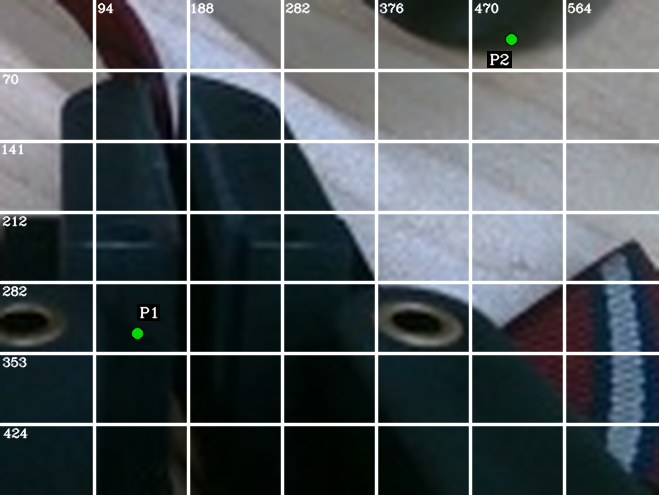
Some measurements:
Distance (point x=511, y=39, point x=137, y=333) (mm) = 63
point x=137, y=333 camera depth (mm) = 78
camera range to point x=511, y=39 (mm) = 122
